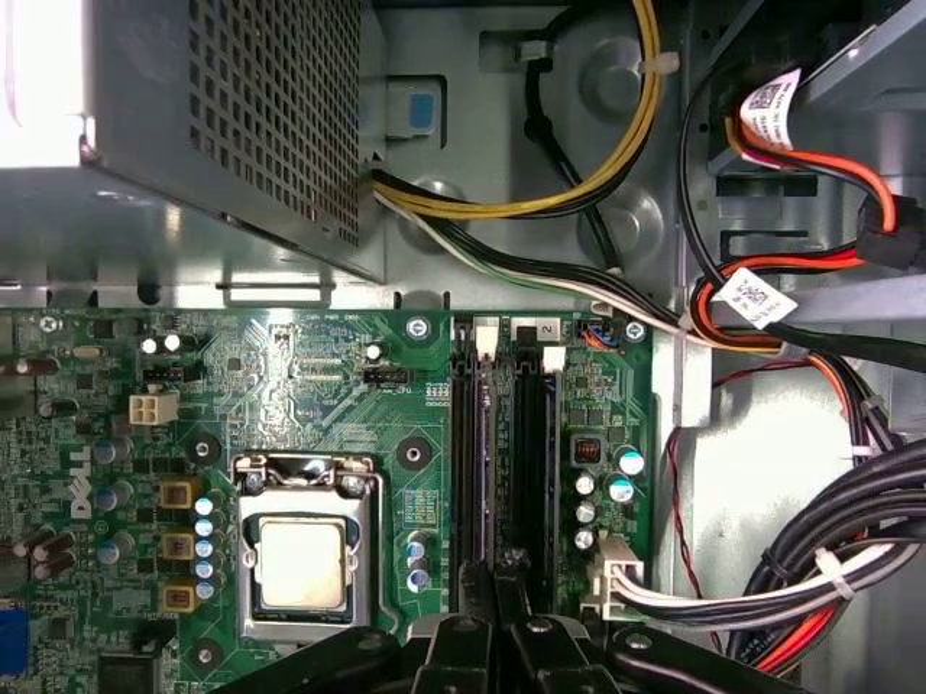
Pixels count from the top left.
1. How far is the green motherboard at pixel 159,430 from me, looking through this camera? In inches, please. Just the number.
8
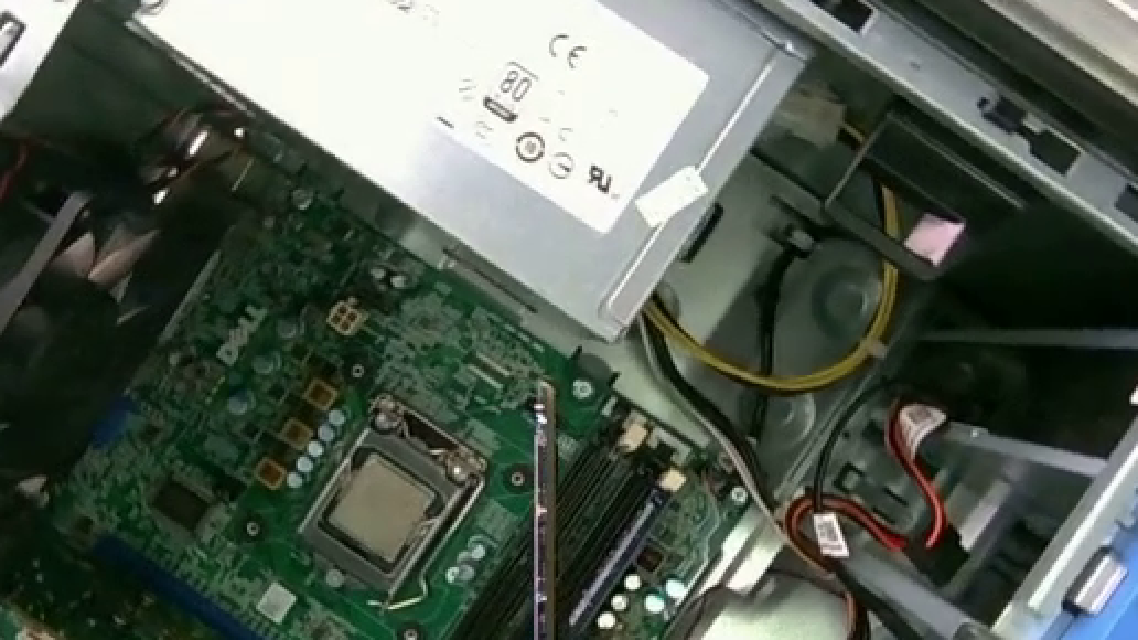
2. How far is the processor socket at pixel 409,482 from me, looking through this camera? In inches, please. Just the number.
13
